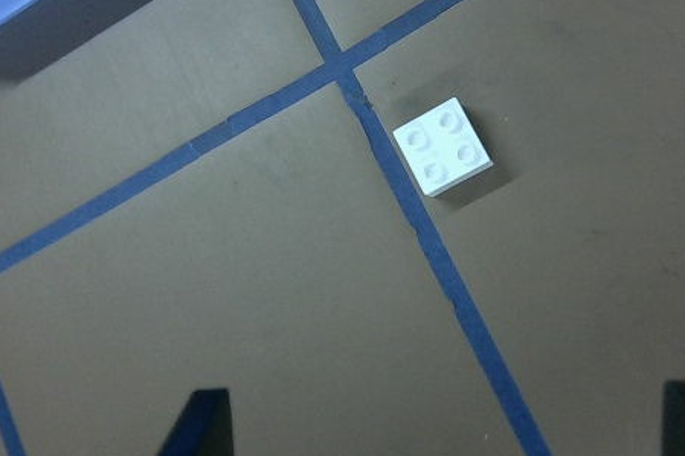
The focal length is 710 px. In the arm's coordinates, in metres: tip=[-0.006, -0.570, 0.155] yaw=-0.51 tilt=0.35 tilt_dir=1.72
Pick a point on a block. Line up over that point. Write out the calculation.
Block: pixel (443, 151)
Where the gripper would land: (498, 334)
Error right in the picture ≈ -0.018 m
Error up in the picture ≈ 0.078 m
Picture right, in the arm's axes = (cos(yaw), sin(yaw)) = (cos(-0.51), sin(-0.51)) = (0.873, -0.488)
Picture up, in the arm's axes = (-sin(yaw), cos(yaw)) = (0.488, 0.873)
Move = error right × picture right + error up × picture up = -0.018 × (0.873, -0.488) + 0.078 × (0.488, 0.873) = (0.022, 0.077) m
Goal = tip + move = (-0.006, -0.570) + (0.022, 0.077) = (0.016, -0.493) m
Length of the move = √(0.022² + 0.077²) = 0.080 m
Lined up already (within 0.02 m)? 0.080 ≥ 0.02, so no
